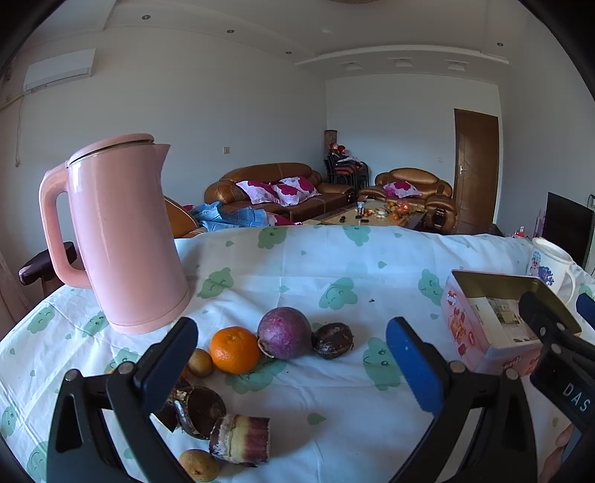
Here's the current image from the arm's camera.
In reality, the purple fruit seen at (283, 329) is 4.8 cm wide.
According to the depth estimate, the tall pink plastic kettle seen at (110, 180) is 16.8 cm from the camera.
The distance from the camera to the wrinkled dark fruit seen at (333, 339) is 19.7 cm.
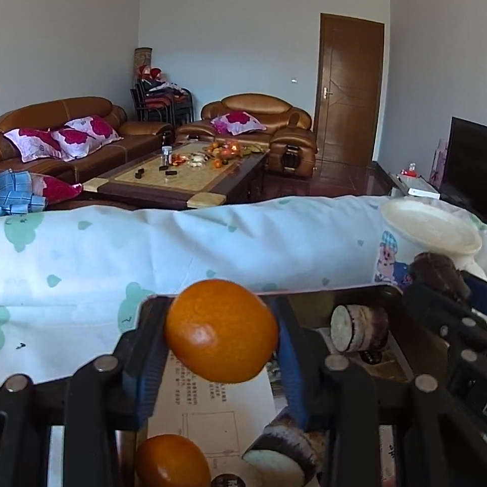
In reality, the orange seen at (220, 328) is 3.7 cm wide.
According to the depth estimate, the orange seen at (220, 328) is 9.2 cm from the camera.
